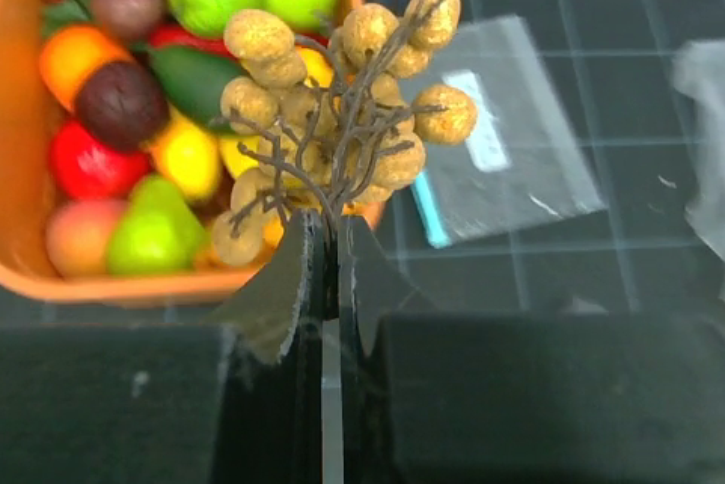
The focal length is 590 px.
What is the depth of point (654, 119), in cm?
62.3
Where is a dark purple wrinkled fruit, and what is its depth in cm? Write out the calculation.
Position in the image: (121, 107)
Endpoints: (92, 75), (153, 135)
Apparent size = sqrt((153 - 92)^2 + (135 - 75)^2) = 86 px
Physical size ≈ 6.0 cm
Distance from the camera = focal length * physical size / apparent size = 590 * 6.0 / 86 = 41.2 cm
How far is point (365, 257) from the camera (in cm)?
11.1
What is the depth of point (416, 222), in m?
0.561
